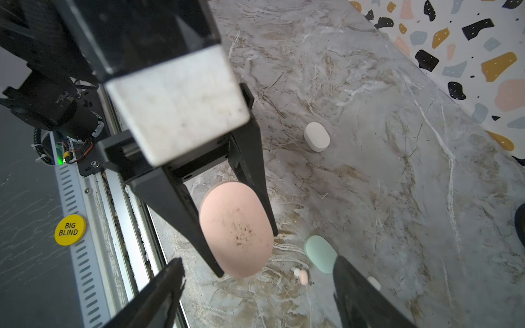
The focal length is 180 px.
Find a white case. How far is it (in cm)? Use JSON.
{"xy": [316, 136], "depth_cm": 37.8}
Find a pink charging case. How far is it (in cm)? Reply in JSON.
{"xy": [236, 227], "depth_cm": 11.2}
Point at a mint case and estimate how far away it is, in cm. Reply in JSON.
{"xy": [320, 254], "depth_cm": 30.6}
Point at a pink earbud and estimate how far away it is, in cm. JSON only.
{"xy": [303, 277], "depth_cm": 30.5}
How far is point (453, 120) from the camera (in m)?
0.421
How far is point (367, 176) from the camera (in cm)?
37.6
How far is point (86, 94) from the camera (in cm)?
41.9
